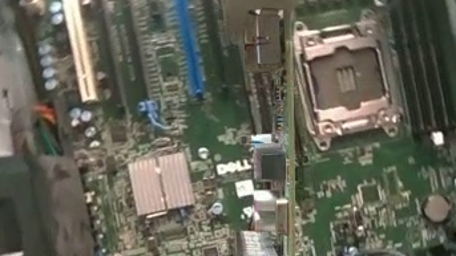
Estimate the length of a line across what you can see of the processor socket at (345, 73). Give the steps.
Physical span ≈ 8.3 cm
Edge pixels: (336, 27), (357, 131)
Span in pixels = sqrt((357 - 336)^2 + (131 - 27)^2) = 106 px
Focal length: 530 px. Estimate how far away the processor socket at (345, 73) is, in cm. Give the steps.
Depth = focal length * physical span / span in pixels = 530 * 8.3 / 106 = 41.5 cm
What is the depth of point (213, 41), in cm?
40.4
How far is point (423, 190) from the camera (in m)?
0.41
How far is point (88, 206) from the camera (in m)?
0.40
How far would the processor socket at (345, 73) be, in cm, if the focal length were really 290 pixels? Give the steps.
Depth = focal length * physical span / span in pixels = 290 * 8.3 / 106 = 22.7 cm
